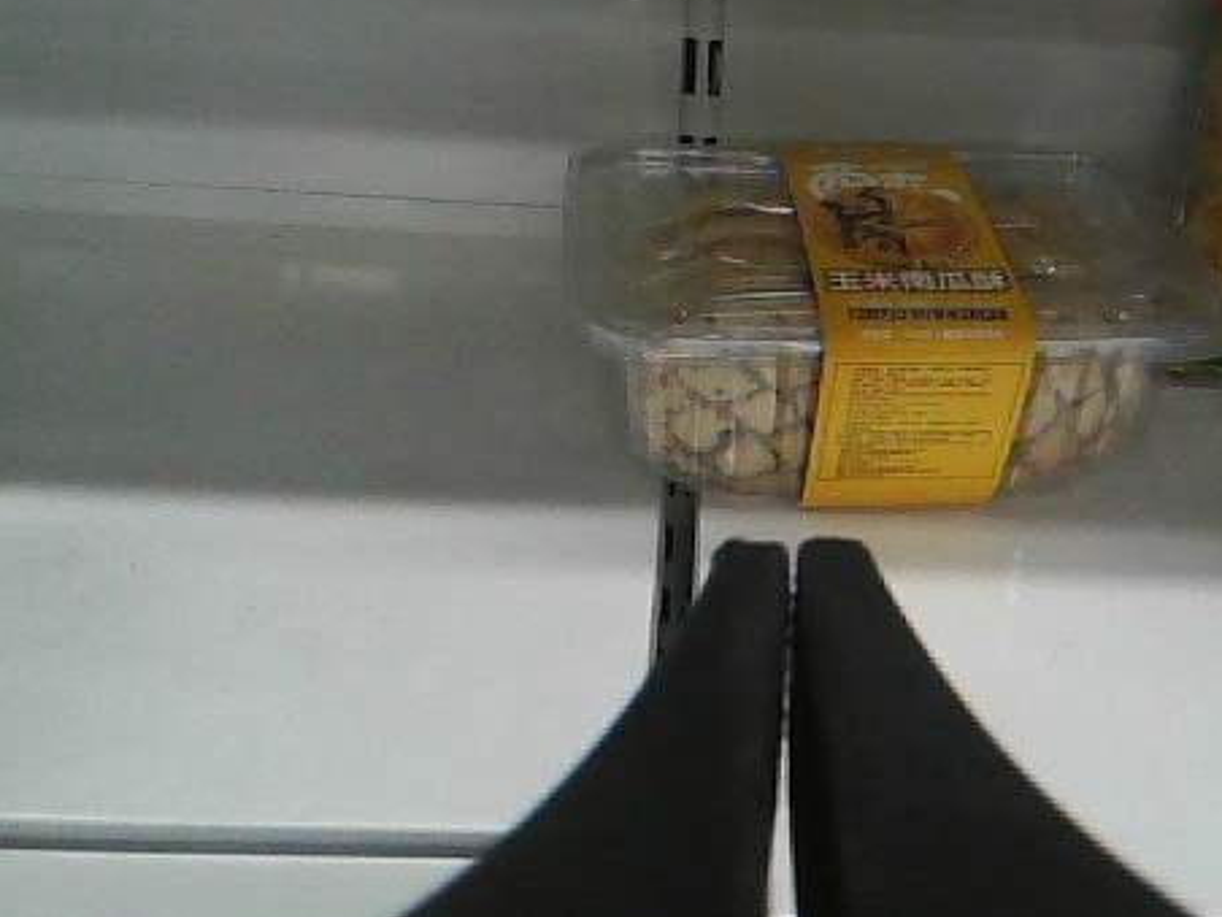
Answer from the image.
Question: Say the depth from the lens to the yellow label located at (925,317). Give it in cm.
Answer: 44.8

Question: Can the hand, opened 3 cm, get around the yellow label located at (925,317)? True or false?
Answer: false

